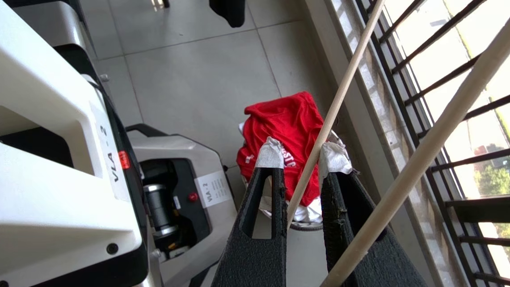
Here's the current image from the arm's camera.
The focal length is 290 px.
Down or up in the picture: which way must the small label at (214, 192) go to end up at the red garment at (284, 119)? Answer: Up.
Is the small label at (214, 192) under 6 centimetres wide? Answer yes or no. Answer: No.
